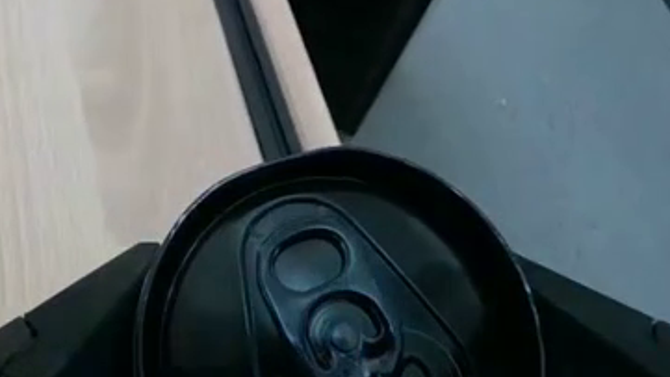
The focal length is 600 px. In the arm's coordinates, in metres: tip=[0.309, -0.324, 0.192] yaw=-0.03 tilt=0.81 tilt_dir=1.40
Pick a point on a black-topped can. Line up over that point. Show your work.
Black-topped can: pixel (340, 329)
Where the gripper would land: (321, 270)
Offset right in the picture ~ -0.003 m
Offset up in the picture ~ -0.015 m
Picture right, in the arm's axes = (cos(yaw), sin(yaw)) = (cos(-0.03), sin(-0.03)) = (1.000, -0.030)
Picture up, in the arm's axes = (-sin(yaw), cos(yaw)) = (0.030, 1.000)
Move = offset right * picture right + offset up * picture up = -0.003 * (1.000, -0.030) + (-0.015) * (0.030, 1.000) = (-0.003, -0.015) m
New position = tip + move = (0.309, -0.324) + (-0.003, -0.015) = (0.306, -0.339) m
Distance to move = sqrt((-0.003)**2 + (-0.015)**2) = 0.015 m
Lined up before moving (within 0.02 m)? 0.015 < 0.02, so yes
